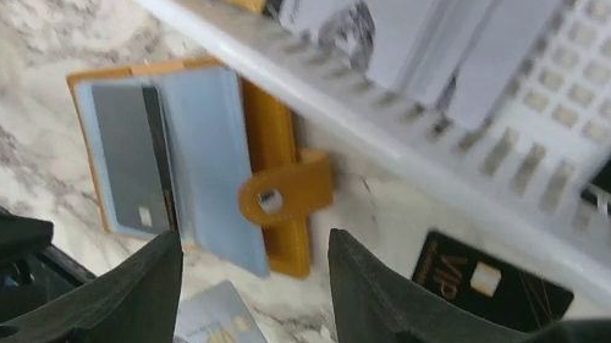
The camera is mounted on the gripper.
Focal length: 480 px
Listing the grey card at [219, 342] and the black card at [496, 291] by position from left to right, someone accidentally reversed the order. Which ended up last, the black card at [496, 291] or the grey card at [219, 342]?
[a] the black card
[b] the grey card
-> [b] the grey card
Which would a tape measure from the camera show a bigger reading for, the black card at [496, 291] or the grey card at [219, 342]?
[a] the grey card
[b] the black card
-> [a] the grey card
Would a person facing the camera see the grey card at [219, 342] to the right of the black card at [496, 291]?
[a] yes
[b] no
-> [a] yes
